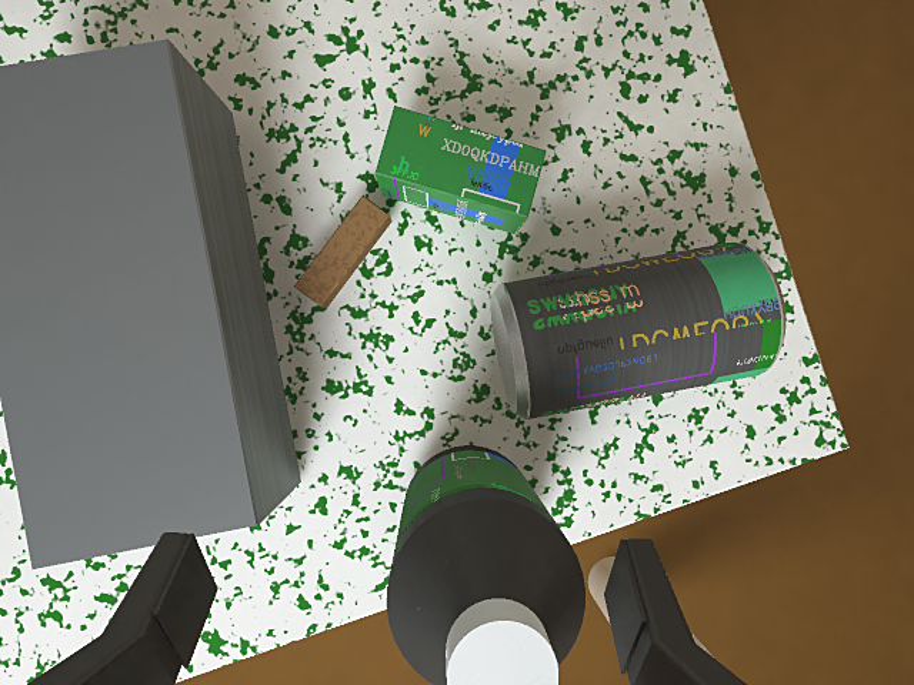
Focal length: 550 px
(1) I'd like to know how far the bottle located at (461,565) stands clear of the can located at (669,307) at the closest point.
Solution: 1 inch
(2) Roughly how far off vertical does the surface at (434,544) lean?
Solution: 36 degrees
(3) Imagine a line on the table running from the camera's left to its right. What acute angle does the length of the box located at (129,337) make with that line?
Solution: 79 degrees
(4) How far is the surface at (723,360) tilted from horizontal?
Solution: 37 degrees
